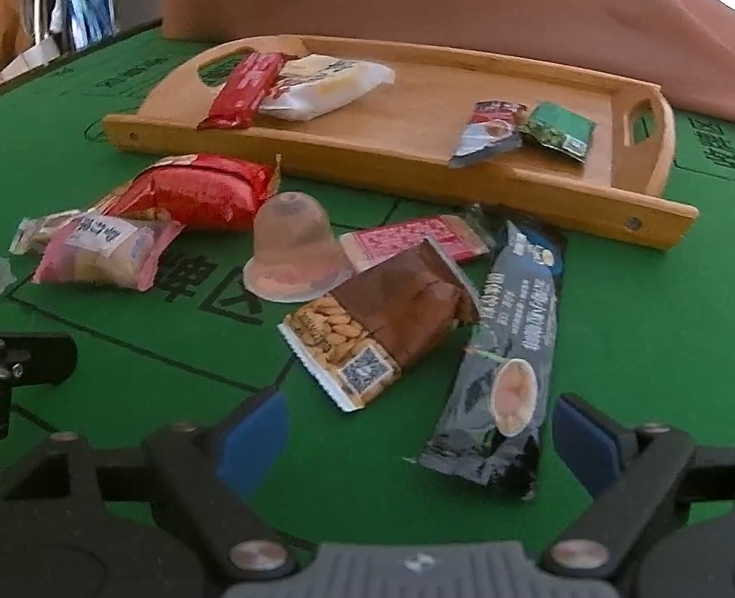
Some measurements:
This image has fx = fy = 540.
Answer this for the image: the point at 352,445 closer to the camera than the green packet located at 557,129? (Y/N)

Y

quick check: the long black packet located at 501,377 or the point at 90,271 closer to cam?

The long black packet located at 501,377.

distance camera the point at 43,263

It's about 23 cm away.

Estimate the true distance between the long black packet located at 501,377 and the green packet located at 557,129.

approx 20 cm

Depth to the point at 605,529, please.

About 6 cm.

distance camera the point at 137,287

Maybe 23 cm.

